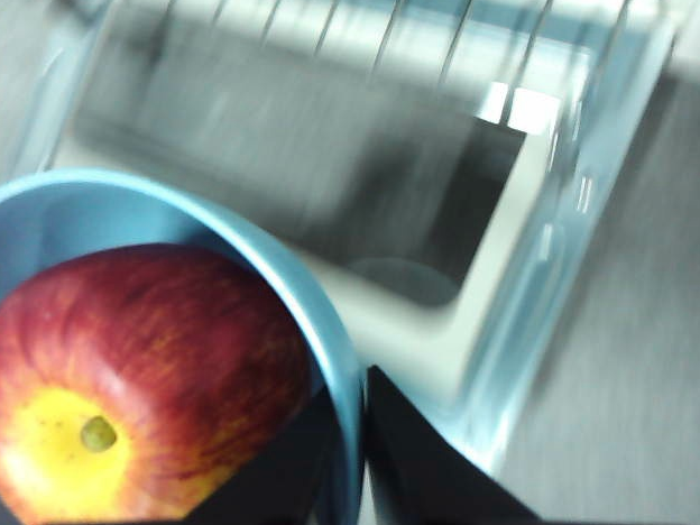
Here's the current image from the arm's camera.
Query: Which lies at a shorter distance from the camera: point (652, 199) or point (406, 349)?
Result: point (652, 199)
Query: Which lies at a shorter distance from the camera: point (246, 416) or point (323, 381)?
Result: point (246, 416)
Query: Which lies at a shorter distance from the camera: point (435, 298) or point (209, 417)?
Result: point (209, 417)
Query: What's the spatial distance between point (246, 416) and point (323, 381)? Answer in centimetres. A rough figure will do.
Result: 3
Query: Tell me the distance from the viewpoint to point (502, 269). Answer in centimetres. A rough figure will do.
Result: 22
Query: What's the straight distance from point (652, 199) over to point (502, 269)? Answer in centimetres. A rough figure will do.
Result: 6
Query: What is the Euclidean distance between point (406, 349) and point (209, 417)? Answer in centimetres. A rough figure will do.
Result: 15
